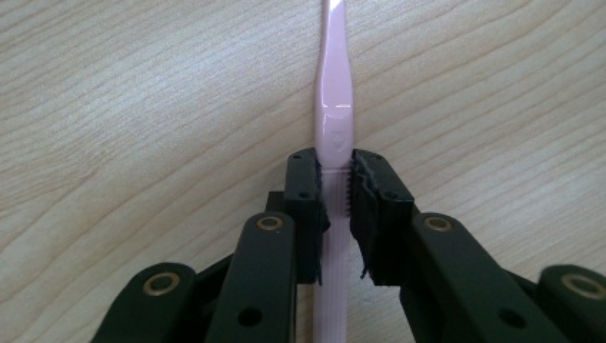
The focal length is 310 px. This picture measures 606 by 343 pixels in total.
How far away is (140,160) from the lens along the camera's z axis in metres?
0.10

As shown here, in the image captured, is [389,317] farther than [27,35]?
Yes

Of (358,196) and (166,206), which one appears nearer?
(358,196)

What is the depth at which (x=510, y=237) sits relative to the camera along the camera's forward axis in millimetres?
119

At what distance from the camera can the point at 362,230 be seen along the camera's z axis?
83 millimetres

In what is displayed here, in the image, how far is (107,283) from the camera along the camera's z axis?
0.362 ft

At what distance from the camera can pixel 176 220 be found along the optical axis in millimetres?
108

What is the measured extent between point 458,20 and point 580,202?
0.08 m

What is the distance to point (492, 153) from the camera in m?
0.11

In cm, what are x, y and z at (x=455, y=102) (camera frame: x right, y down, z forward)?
(5.3, -2.4, 10.8)

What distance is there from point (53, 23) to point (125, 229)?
0.224 ft

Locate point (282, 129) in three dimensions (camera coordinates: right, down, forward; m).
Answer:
(-0.007, -0.014, 0.105)

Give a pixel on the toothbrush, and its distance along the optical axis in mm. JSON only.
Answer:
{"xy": [333, 107], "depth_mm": 93}

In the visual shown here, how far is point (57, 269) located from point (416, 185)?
0.13 m

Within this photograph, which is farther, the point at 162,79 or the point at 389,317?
the point at 389,317

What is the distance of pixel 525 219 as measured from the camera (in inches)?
4.64

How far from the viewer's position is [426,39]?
10.4 cm

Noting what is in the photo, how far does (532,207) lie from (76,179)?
0.539ft
